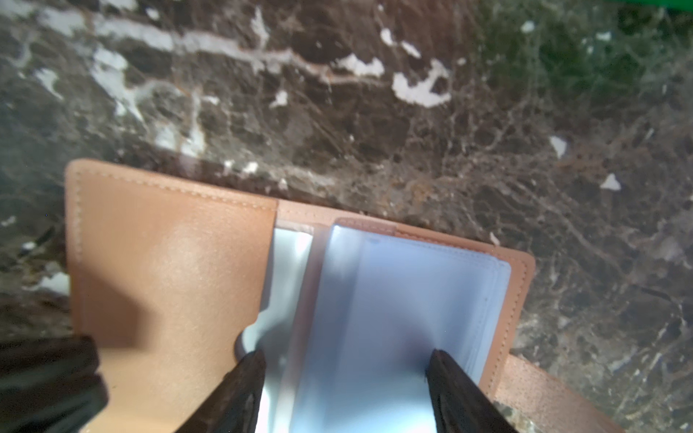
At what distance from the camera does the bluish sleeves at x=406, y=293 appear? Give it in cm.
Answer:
I'd estimate 9.4 cm.
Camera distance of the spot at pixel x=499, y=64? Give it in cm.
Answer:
8.9 cm or so.
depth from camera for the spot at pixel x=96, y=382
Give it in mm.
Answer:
Depth: 70 mm.
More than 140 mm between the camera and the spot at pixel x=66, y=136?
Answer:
no
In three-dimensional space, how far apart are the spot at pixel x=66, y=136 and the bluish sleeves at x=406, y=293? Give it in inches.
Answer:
My estimate is 5.0 in.
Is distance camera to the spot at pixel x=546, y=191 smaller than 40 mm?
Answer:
no
